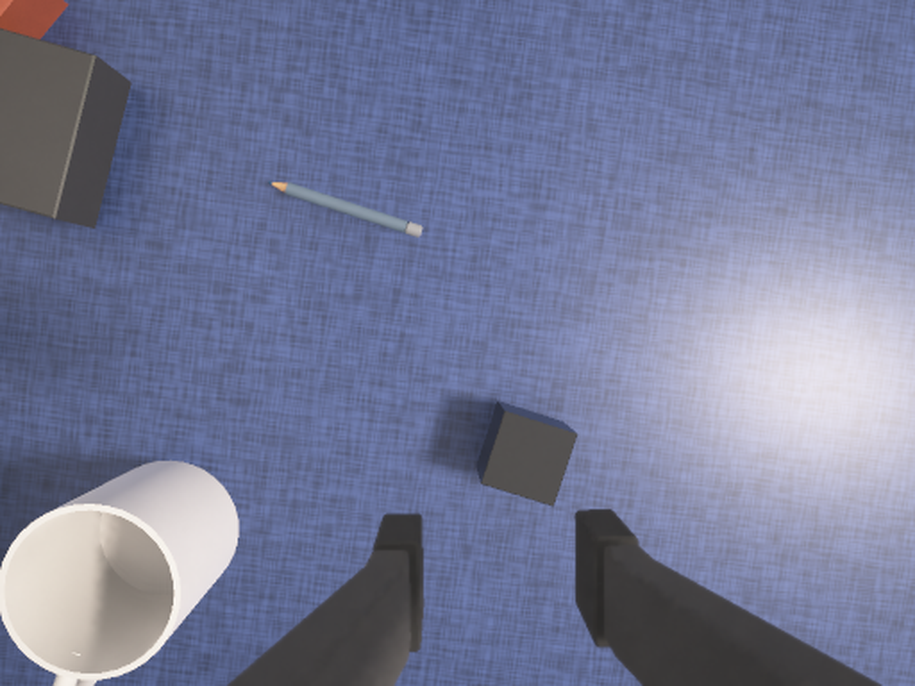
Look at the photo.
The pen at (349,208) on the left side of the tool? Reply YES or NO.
YES
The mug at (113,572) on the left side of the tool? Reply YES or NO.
YES
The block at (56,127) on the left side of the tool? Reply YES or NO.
YES
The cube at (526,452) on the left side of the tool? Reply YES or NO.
NO
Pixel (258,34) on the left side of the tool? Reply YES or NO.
YES
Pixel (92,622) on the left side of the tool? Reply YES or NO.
YES
